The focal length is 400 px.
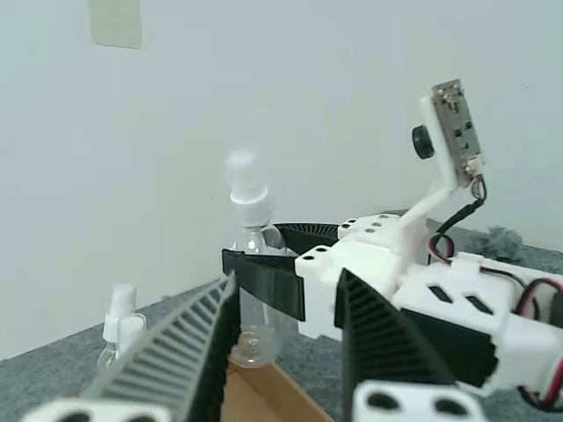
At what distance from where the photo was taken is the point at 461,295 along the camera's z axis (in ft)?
0.523

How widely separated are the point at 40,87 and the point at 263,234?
1.095 ft

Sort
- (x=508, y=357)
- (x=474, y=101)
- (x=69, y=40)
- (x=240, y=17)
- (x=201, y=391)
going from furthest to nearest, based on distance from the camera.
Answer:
(x=474, y=101) → (x=240, y=17) → (x=69, y=40) → (x=508, y=357) → (x=201, y=391)

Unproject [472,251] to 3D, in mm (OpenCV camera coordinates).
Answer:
(317, 65, 655)

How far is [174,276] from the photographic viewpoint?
0.573 m

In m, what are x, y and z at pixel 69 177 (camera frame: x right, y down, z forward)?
(-0.243, -0.041, 0.460)

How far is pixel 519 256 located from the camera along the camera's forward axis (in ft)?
1.984

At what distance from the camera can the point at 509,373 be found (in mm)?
143

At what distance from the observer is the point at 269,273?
19.1 centimetres

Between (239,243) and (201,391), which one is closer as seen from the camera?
(201,391)

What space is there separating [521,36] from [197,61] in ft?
1.584

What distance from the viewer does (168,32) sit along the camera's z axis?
1.615 ft

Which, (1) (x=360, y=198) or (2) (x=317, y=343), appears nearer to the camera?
(2) (x=317, y=343)

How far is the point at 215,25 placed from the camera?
0.528 m

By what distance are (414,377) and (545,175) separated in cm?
67.4

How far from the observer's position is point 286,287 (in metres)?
0.187

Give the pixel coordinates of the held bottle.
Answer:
(254, 328)

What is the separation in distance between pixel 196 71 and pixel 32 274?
0.318m
